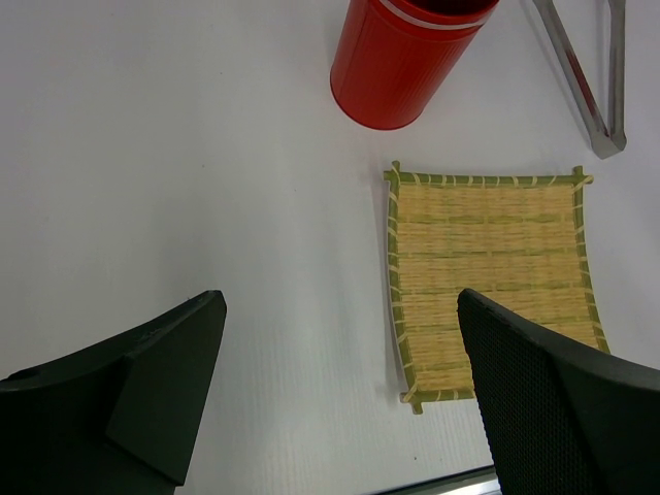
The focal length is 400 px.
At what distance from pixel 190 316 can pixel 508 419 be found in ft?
0.30

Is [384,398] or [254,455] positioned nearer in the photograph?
[254,455]

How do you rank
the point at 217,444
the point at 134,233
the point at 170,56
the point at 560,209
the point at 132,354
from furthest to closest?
the point at 560,209, the point at 170,56, the point at 134,233, the point at 217,444, the point at 132,354

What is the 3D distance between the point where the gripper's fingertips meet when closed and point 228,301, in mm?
221

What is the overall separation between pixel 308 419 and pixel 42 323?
229 millimetres

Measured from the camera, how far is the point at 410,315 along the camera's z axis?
36.6 centimetres

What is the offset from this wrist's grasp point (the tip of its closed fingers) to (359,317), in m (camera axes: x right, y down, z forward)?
(0.021, 0.043, 0.215)

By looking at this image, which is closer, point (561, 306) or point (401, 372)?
point (401, 372)

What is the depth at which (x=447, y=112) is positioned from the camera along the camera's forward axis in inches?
16.86

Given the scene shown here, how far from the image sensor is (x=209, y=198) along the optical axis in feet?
1.20

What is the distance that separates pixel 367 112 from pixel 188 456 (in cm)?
33.9

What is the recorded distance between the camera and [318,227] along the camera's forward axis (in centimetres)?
37.6

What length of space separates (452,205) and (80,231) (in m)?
0.34

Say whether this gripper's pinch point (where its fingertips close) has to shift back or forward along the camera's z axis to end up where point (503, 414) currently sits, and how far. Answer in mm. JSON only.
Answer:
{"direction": "back", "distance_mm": 41}

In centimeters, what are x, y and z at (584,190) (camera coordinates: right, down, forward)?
(27.2, -6.3, 43.7)

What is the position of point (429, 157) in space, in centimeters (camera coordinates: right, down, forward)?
(9.7, -9.3, 41.3)

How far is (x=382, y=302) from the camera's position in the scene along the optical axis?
371 millimetres

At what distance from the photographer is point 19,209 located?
1.099ft

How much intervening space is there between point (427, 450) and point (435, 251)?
178 millimetres

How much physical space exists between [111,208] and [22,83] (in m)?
0.14

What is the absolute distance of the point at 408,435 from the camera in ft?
1.15

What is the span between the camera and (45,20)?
375 millimetres

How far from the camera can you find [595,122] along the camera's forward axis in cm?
44.4

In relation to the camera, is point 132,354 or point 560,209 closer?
point 132,354

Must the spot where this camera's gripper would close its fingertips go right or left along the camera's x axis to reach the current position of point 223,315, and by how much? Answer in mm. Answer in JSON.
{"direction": "left", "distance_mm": 43}

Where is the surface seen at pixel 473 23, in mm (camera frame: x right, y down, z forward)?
(96, -156, 277)

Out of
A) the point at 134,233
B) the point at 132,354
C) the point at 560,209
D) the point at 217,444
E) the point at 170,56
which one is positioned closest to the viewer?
the point at 132,354
